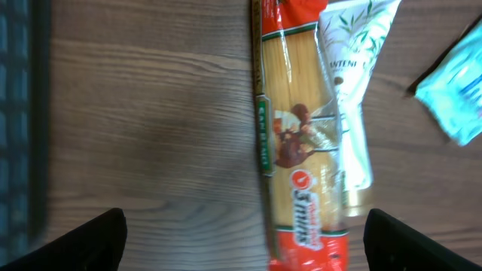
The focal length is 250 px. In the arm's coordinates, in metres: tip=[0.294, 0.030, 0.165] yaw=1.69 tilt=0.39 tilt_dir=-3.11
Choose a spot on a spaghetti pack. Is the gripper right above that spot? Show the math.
Spaghetti pack: pixel (297, 150)
Spot straight below the gripper: (235, 156)
Error right in the image ≈ 0.054 m
Error up in the image ≈ 0.014 m
Image right, in the arm's axes = (cos(yaw), sin(yaw)) = (cos(1.69), sin(1.69)) = (-0.119, 0.993)
Image up, in the arm's axes = (-sin(yaw), cos(yaw)) = (-0.993, -0.119)
Move = error right × image right + error up × image up = 0.054 × (-0.119, 0.993) + 0.014 × (-0.993, -0.119) = (-0.020, 0.052) m
Target = tip + move = (0.294, 0.030) + (-0.020, 0.052) = (0.274, 0.082) m
Length of the move = √((-0.020)² + 0.052²) = 0.056 m
Lined up (within 0.02 m)? 0.056 ≥ 0.02, so no
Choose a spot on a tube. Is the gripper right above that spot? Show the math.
Tube: pixel (350, 98)
Spot straight below the gripper: (235, 156)
Error right in the image ≈ 0.106 m
Error up in the image ≈ 0.062 m
Image right, in the arm's axes = (cos(yaw), sin(yaw)) = (cos(1.69), sin(1.69)) = (-0.119, 0.993)
Image up, in the arm's axes = (-sin(yaw), cos(yaw)) = (-0.993, -0.119)
Move = error right × image right + error up × image up = 0.106 × (-0.119, 0.993) + 0.062 × (-0.993, -0.119) = (-0.074, 0.098) m
Target = tip + move = (0.294, 0.030) + (-0.074, 0.098) = (0.220, 0.128) m
Length of the move = √((-0.074)² + 0.098²) = 0.123 m
Lined up (within 0.02 m)? 0.123 ≥ 0.02, so no
